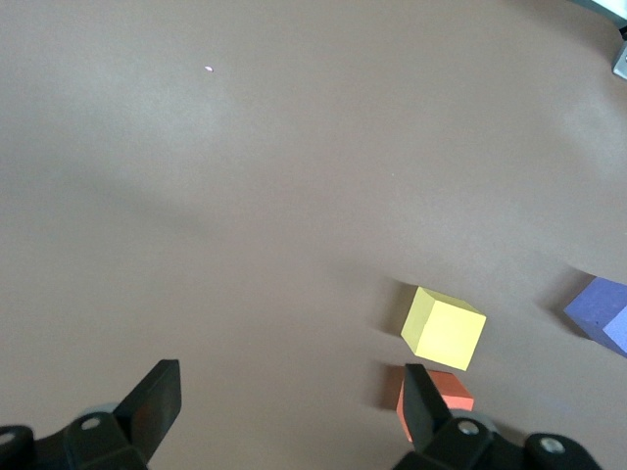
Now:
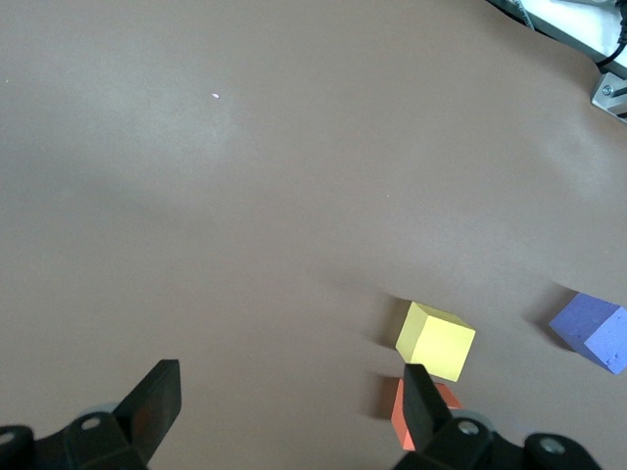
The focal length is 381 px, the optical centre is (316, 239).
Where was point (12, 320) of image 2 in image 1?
[0, 307]
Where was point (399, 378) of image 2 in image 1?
[405, 367]
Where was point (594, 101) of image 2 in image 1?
[615, 70]
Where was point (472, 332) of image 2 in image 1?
[483, 318]
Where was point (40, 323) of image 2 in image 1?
[30, 310]
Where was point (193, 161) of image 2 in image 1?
[186, 138]
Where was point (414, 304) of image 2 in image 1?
[421, 289]
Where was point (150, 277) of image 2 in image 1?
[143, 262]
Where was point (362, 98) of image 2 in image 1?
[365, 70]
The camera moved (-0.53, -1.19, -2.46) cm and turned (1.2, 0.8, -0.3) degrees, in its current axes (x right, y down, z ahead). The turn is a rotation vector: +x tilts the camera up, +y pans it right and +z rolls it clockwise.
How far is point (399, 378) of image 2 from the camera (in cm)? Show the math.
Match in image 1: (405, 367)
Lens distortion: small
With the camera's turn undone = (405, 367) rotated by (-1.2, -0.8, 0.3) degrees = (399, 376)
Disparity in y = 376 − 378 = -2 px, too small to triangulate
Depth ≈ 48.8 cm
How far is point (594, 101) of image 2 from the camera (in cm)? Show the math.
Match in image 1: (615, 70)
Lens distortion: small
With the camera's turn undone = (615, 70) rotated by (-1.2, -0.8, 0.3) degrees = (605, 83)
Disparity in y = 83 − 101 = -18 px
Pixels from centre = 83 − 239 = -156 px
Depth = (focal length × move down − pixels from centre × move ahead) ÷ disparity = (381 × (-1.19) − (-156) × (-2.46)) ÷ (-18) = (-453.39 − 383.76) ÷ (-18) = -837.15 ÷ (-18) = 46.5 cm
